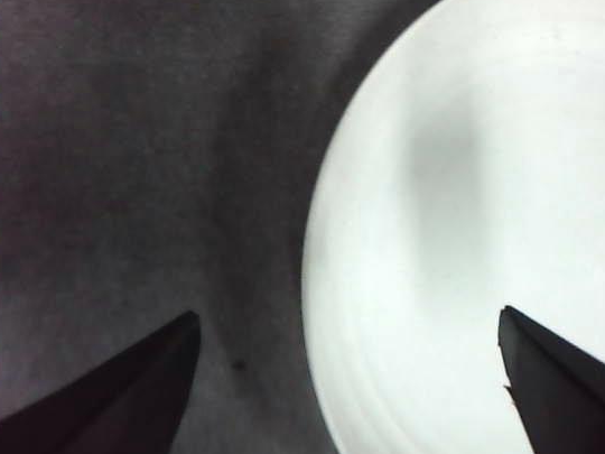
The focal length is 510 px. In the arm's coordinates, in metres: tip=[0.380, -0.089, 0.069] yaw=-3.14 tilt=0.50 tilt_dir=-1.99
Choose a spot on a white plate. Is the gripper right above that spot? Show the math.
White plate: pixel (513, 160)
Spot straight below the gripper: (335, 310)
Offset right in the picture ≈ 0.067 m
Offset up in the picture ≈ 0.049 m
Picture right, in the arm's axes = (cos(yaw), sin(yaw)) = (cos(-3.14), sin(-3.14)) = (-1.000, -0.002)
Picture up, in the arm's axes = (-sin(yaw), cos(yaw)) = (0.002, -1.000)
Move = offset right * picture right + offset up * picture up = 0.067 * (-1.000, -0.002) + 0.049 * (0.002, -1.000) = (-0.067, -0.049) m
New position = tip + move = (0.380, -0.089) + (-0.067, -0.049) = (0.313, -0.138) m
Length of the move = sqrt((-0.067)^2 + (-0.049)^2) = 0.083 m
Lined up (within 0.02 m)? 0.083 >= 0.02, so no
